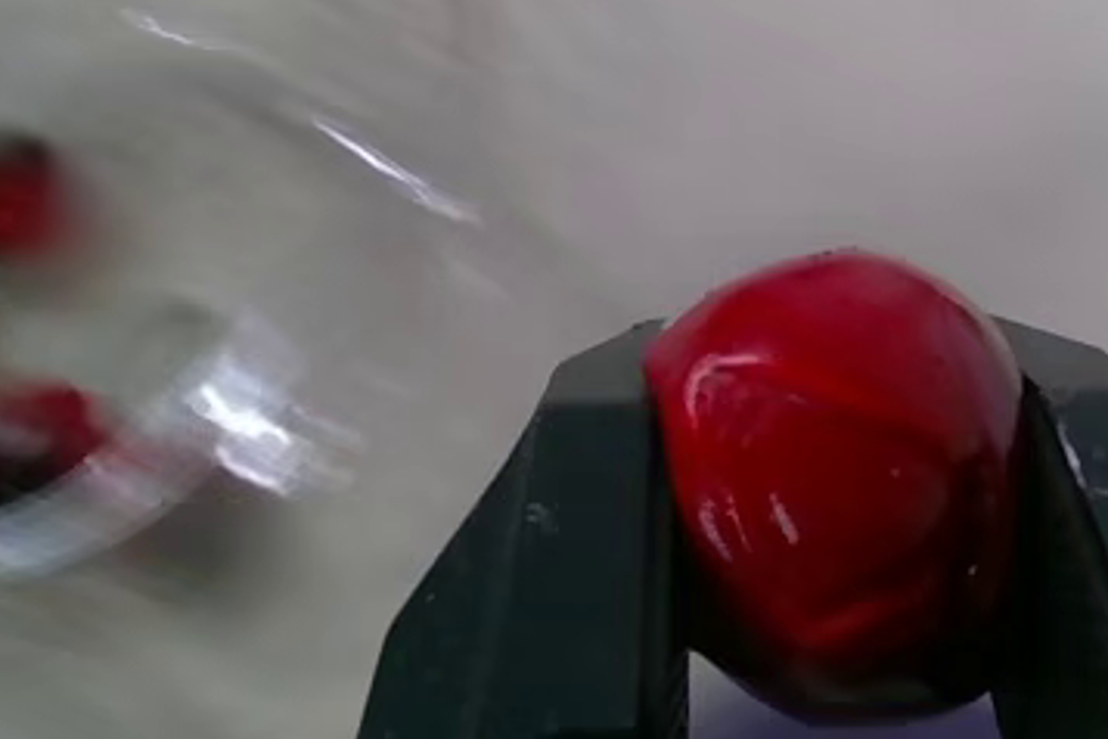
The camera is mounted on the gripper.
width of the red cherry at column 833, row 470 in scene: 2.1 centimetres
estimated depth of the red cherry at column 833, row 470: 6.9 centimetres
